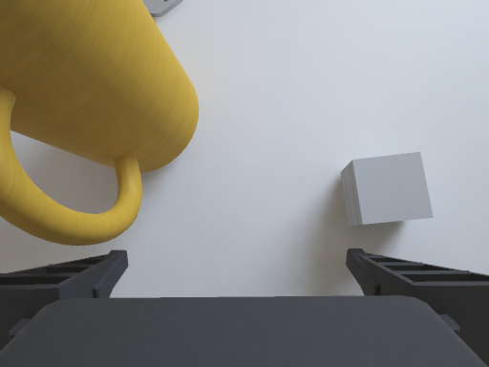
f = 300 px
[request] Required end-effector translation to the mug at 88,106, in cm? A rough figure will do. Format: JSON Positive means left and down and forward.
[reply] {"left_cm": 4, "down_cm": -6, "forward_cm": -2}
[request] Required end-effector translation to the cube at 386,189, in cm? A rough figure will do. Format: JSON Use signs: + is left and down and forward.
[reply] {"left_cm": -6, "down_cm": -3, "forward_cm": 0}
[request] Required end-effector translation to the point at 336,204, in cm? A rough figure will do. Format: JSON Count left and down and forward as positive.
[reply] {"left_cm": -5, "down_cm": -2, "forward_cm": 2}
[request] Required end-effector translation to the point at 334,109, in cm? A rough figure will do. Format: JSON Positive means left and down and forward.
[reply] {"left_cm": -5, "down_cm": -6, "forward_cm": 4}
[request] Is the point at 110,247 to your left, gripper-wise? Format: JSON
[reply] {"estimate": true}
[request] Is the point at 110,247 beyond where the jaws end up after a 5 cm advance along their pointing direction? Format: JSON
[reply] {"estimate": false}
